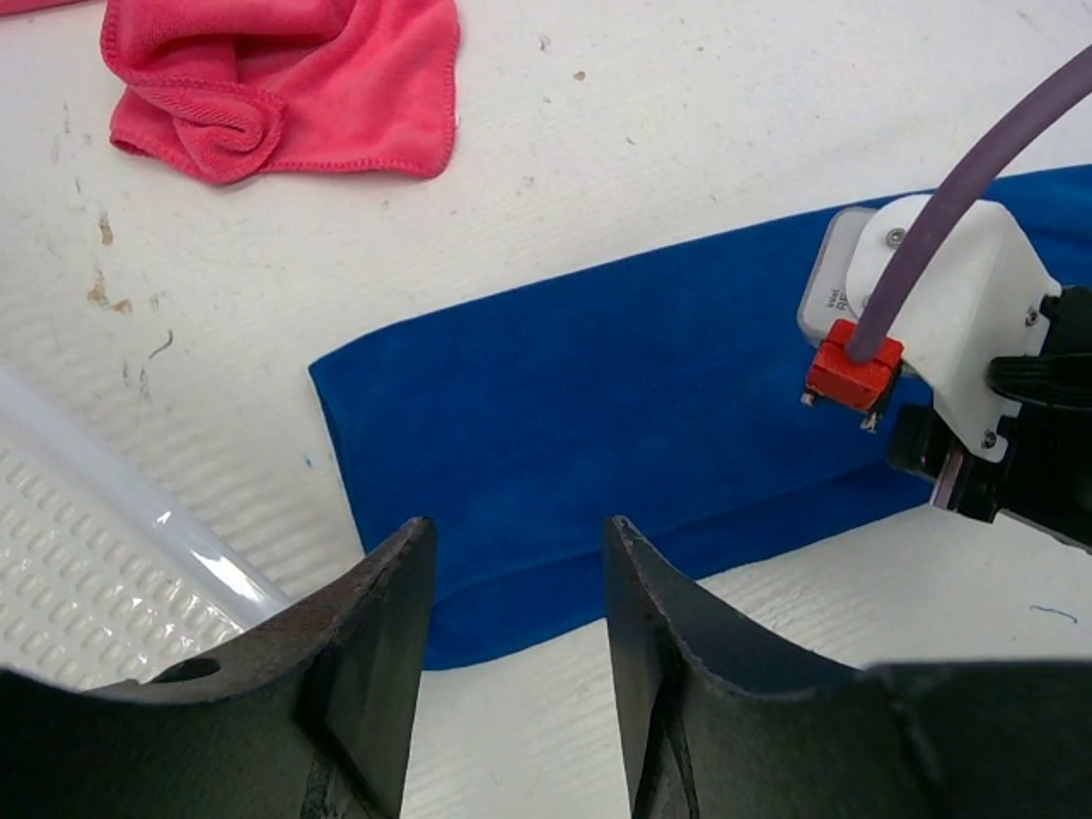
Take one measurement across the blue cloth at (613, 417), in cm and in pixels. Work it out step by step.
Actual span ~ 13.5 cm
Endpoints: (568, 277), (654, 542)
Span in the image = sqrt((654 - 568)**2 + (542 - 277)**2) = 279 px
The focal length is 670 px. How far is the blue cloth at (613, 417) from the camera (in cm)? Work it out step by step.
Depth = focal length * actual span / span in the image = 670 * 13.5 / 279 = 32.4 cm
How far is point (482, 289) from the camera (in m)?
0.331
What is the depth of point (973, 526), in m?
0.327
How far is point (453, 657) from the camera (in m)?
0.292
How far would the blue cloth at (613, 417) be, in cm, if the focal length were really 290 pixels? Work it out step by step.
Depth = focal length * actual span / span in the image = 290 * 13.5 / 279 = 14.0 cm
